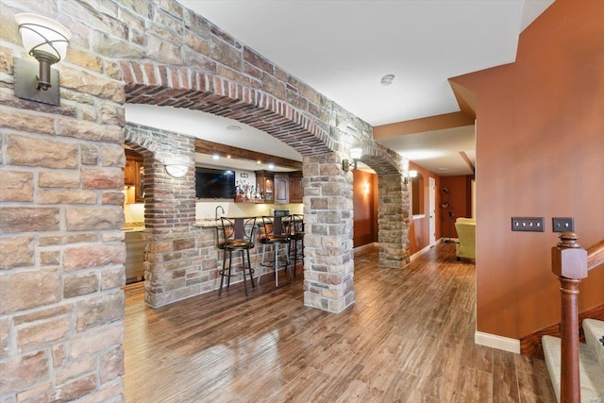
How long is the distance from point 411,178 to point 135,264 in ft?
20.5

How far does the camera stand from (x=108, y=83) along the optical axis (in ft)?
4.52

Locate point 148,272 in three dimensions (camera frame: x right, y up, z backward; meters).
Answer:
(-2.07, -0.96, -3.74)

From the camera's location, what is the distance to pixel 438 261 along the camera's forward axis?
20.4ft

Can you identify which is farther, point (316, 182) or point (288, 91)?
point (316, 182)

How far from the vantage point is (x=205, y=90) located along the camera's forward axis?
1.84 m

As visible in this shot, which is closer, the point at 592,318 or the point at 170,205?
the point at 592,318

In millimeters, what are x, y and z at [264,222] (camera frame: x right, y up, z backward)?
(-634, -353, -4711)

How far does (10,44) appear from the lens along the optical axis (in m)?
1.11

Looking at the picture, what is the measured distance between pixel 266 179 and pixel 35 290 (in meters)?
7.04

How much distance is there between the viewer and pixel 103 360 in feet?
4.34

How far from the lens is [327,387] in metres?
2.01

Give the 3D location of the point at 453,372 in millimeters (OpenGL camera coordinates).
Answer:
(1190, -1342, -2178)

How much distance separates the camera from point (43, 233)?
1.18 m

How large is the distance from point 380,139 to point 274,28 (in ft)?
9.12

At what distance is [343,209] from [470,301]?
2154 mm

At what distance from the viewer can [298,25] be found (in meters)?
1.94

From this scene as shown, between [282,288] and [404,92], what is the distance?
318 cm

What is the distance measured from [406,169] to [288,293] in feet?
12.1

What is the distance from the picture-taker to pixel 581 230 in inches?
86.7

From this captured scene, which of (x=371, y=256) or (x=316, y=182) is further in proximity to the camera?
(x=371, y=256)

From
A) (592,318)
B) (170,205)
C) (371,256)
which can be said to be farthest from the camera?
(371,256)

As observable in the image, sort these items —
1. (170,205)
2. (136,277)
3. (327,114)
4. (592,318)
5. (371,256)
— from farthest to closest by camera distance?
(371,256)
(136,277)
(170,205)
(327,114)
(592,318)
